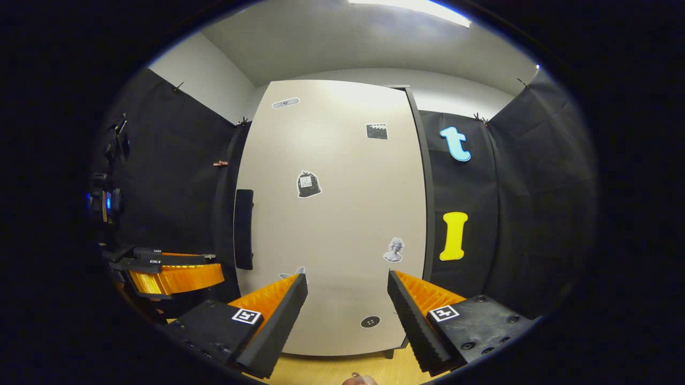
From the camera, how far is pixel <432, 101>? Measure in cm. 98.4 cm
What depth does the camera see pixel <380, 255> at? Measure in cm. 28.3 cm
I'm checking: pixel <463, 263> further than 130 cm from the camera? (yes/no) no
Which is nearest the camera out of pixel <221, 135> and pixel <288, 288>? pixel <288, 288>
